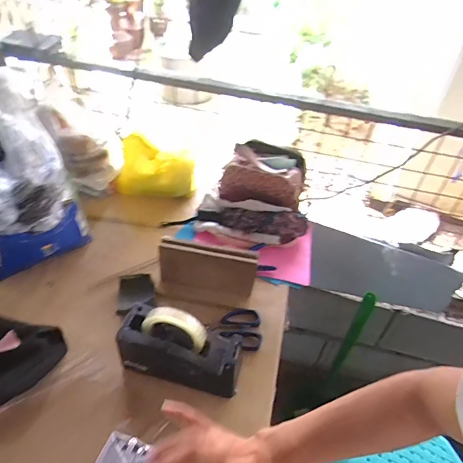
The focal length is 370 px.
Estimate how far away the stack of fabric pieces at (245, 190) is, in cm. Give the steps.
Opposite edges: (195, 225), (307, 224)
Real size ≈ 27.8 cm
Size in pixels = √((307 − 195)² + (225 − 224)²) = 112 px
Depth = focal length × real size ÷ size in pixels = 370 × 27.8 ÷ 112 = 91.8 cm
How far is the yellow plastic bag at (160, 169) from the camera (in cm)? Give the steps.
Opposite edges: (116, 179), (195, 178)
Real size ≈ 20.0 cm
Size in pixels = √((195 − 116)² + (179 − 178)²) = 79 px
Depth = focal length × real size ÷ size in pixels = 370 × 20.0 ÷ 79 = 93.7 cm
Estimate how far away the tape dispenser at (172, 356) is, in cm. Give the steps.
Opposite edges: (118, 330), (239, 371)
Real size ≈ 20.9 cm
Size in pixels = √((239 − 118)² + (371 − 330)²) = 128 px
Depth = focal length × real size ÷ size in pixels = 370 × 20.9 ÷ 128 = 60.4 cm
